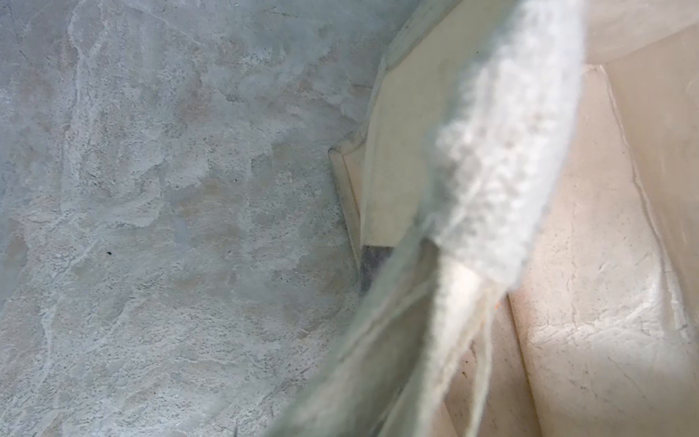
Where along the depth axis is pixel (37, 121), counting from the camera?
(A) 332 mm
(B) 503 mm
A
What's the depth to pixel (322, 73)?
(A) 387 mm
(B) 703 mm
A
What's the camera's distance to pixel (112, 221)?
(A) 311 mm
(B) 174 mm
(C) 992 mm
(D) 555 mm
A
